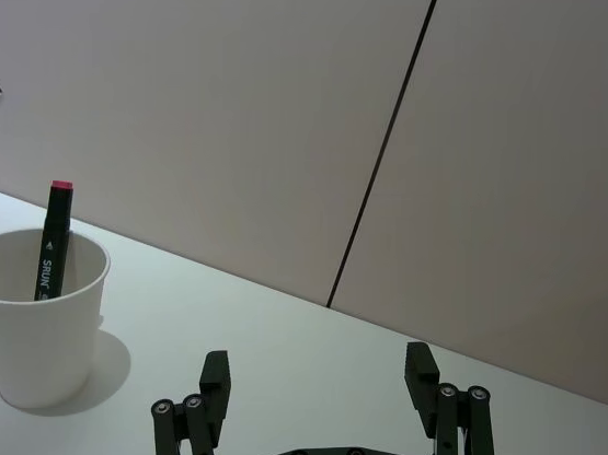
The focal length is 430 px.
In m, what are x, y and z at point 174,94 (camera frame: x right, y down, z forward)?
(-0.150, -0.154, 0.502)

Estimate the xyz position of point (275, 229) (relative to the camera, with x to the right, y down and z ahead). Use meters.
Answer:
(-0.036, 0.002, 0.547)

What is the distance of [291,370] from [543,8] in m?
0.436

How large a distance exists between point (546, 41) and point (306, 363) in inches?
16.06

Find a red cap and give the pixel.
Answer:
(61, 185)

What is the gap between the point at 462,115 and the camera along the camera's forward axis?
44.3 cm

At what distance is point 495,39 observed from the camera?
0.410 meters

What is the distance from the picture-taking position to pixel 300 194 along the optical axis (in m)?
0.521

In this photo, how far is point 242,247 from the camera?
569mm

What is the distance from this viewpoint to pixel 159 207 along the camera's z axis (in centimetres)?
57.0

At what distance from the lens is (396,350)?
536 millimetres

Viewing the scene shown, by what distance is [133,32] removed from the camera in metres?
0.482

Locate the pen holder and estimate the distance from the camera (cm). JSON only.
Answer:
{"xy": [31, 342], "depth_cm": 30.9}

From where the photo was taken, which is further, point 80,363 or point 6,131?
point 6,131

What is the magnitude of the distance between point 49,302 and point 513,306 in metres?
0.486

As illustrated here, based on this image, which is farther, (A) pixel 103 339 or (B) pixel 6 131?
(B) pixel 6 131

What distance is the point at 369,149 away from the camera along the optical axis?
1.575 ft

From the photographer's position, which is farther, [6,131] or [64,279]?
[6,131]

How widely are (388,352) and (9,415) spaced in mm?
387
